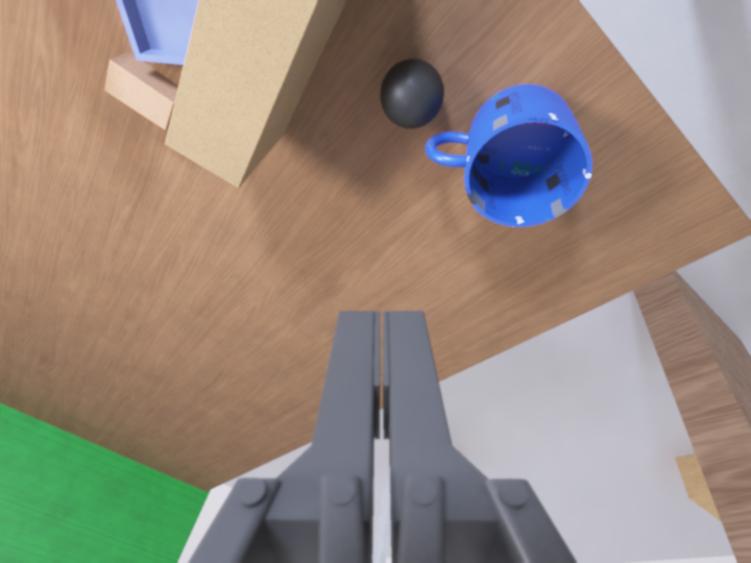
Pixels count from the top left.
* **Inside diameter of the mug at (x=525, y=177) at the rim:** 9.2 centimeters
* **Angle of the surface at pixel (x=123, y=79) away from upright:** 90 degrees
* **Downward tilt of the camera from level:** 46 degrees
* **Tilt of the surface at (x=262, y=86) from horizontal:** 0 degrees
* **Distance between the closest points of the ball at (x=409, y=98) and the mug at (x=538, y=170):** 1.2 centimeters
